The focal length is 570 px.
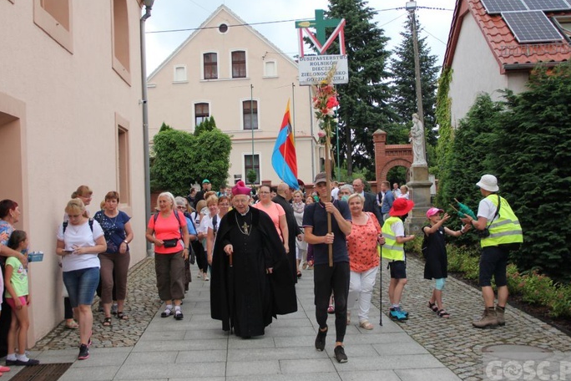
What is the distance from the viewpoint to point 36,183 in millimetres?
6958

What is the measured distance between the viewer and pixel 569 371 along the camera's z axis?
17.7 ft

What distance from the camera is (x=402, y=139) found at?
46401 mm

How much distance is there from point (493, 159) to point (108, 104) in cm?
749

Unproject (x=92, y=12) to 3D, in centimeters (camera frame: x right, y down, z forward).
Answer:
(-339, -312, 998)

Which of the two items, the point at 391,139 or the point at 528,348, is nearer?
the point at 528,348

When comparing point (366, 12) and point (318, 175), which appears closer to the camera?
point (318, 175)

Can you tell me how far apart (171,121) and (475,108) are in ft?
97.6

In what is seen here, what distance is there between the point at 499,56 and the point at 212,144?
20.6 m

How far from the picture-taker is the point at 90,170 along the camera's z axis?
955 centimetres

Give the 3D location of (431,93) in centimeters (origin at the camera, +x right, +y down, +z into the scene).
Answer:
(1376, -919, 5409)

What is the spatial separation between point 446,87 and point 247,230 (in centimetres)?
1667

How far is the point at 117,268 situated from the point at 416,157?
545 inches

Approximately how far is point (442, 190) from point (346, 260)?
10.2 meters

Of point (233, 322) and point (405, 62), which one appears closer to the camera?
point (233, 322)

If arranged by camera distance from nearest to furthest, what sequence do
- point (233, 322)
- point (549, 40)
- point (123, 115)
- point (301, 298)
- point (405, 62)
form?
point (233, 322)
point (301, 298)
point (123, 115)
point (549, 40)
point (405, 62)

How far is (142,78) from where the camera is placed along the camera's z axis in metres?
15.0

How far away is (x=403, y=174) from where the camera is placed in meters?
42.6

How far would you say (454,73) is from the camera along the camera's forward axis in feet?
68.5

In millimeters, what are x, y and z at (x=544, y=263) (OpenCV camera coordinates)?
(4327, 1219, 9609)

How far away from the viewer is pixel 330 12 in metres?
43.7

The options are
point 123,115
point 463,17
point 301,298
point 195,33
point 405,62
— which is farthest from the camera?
point 405,62

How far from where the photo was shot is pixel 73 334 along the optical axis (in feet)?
23.7
